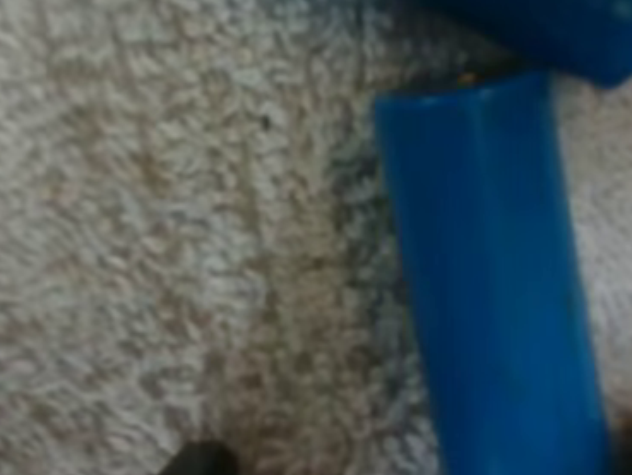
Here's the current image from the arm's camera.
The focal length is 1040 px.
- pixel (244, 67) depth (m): 0.107
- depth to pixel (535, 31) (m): 0.094
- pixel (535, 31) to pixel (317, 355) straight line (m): 0.042
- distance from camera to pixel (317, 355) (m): 0.114
